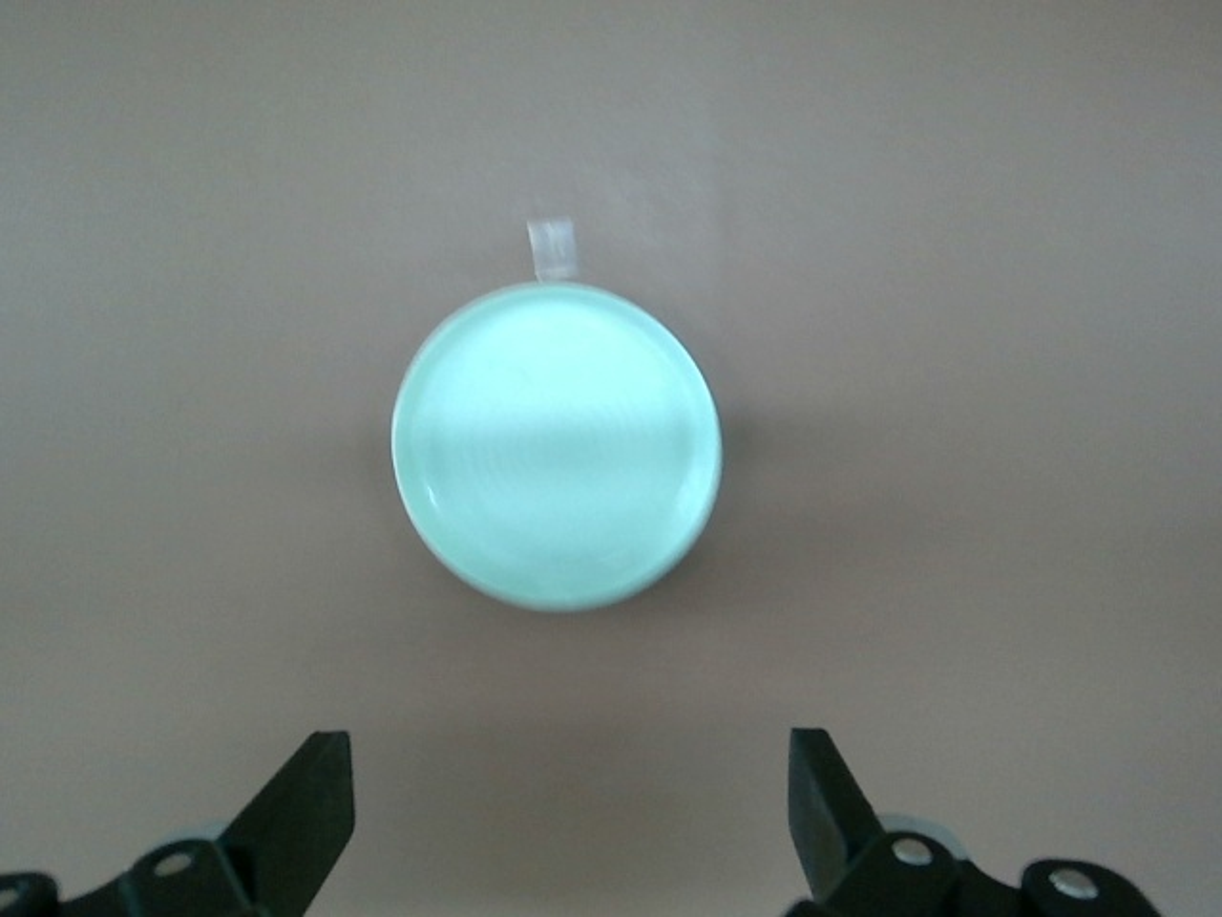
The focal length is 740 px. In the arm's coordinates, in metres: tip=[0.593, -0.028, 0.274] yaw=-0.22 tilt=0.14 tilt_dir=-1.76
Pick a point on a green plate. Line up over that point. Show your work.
Green plate: pixel (558, 438)
Going straight down, the gripper lands at: (597, 464)
Error right in the picture ~ -0.022 m
Error up in the picture ~ 0.016 m
Picture right, in the arm's axes = (cos(yaw), sin(yaw)) = (cos(-0.22), sin(-0.22)) = (0.976, -0.218)
Picture up, in the arm's axes = (-sin(yaw), cos(yaw)) = (0.218, 0.976)
Move = error right * picture right + error up * picture up = -0.022 * (0.976, -0.218) + 0.016 * (0.218, 0.976) = (-0.018, 0.020) m
New position = tip + move = (0.593, -0.028) + (-0.018, 0.020) = (0.575, -0.008) m
Distance to move = sqrt((-0.018)**2 + 0.020**2) = 0.027 m
Lined up before moving (within 0.02 m)? 0.027 >= 0.02, so no
